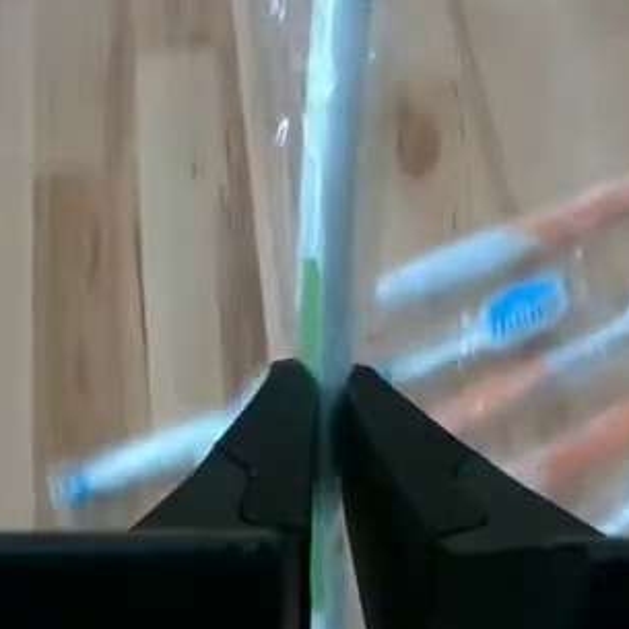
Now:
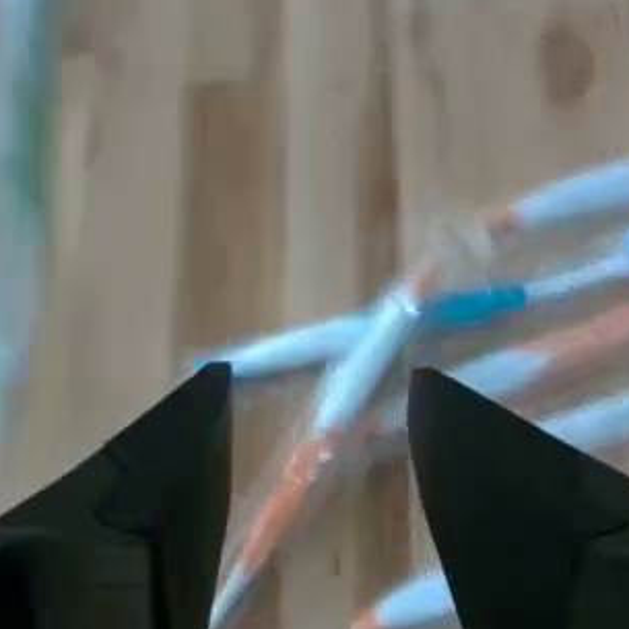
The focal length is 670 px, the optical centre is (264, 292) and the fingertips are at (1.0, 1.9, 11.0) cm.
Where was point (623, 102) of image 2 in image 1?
[469, 175]
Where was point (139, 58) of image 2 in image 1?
out of view
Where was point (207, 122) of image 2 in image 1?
[58, 216]
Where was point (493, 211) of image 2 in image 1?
[355, 294]
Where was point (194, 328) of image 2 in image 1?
[59, 441]
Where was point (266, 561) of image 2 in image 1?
out of view
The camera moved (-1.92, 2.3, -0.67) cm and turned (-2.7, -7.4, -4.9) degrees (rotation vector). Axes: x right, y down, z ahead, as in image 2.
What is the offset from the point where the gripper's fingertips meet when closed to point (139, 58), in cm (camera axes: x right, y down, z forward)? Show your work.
In image 1: out of view, so can't triangulate
Depth by eye ≈ 28.9 cm
Right of the camera ≈ -5.5 cm
Down from the camera ≈ -10.2 cm
Offset = (right, down, depth) - fingertips = (-5.5, -10.2, 28.9) - (1.0, 1.9, 11.0) = (-6.5, -12.1, 17.9) cm
If I closed now, would that point be between the fingertips? no
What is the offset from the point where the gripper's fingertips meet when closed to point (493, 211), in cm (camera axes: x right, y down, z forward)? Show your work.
In image 1: (355, 294)
Lens distortion: small
Without the rotation = (355, 294) rotated by (2.7, 7.4, 4.9) degrees = (446, 274)
Parallax in y = 274 - 211 = 63 px
Pixels from centre = 274 - 292 = -18 px
Depth = (focal length * move down - pixels from centre * move ahead) / parallax = (670 * 2.3 - (-18) * (-0.67)) / 63 = (1541 - 12.06) / 63 = 1528.94 / 63 = 24.3 cm
Right of the camera = (x - centre x) * depth / focal length = (493 - 264) * 24.3 / 670 = 8.3 cm
Down from the camera = (y - centre y) * depth / focal length = (211 - 292) * 24.3 / 670 = -2.9 cm
Offset = (right, down, depth) - fingertips = (8.3, -2.9, 24.3) - (1.0, 1.9, 11.0) = (7.3, -4.8, 13.3) cm
If I closed now, would that point be between the fingertips? no
